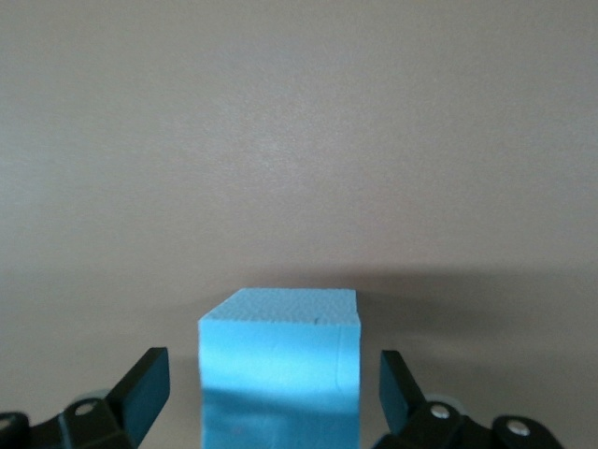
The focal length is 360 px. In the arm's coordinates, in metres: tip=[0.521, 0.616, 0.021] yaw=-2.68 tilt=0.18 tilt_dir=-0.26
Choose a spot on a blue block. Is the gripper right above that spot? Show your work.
Blue block: pixel (278, 348)
Going straight down, the gripper lands at: (277, 357)
Offset right in the picture ≈ 0.008 m
Offset up in the picture ≈ 0.017 m
Picture right, in the arm's axes = (cos(yaw), sin(yaw)) = (cos(-2.68), sin(-2.68)) = (-0.895, -0.445)
Picture up, in the arm's axes = (-sin(yaw), cos(yaw)) = (0.445, -0.895)
Move = offset right × picture right + offset up × picture up = 0.008 × (-0.895, -0.445) + 0.017 × (0.445, -0.895) = (0.000, -0.019) m
Target = tip + move = (0.521, 0.616) + (0.000, -0.019) = (0.521, 0.597) m
Length of the move = √(0.000² + (-0.019)²) = 0.019 m
Lined up (within 0.02 m)? 0.019 < 0.02, so yes
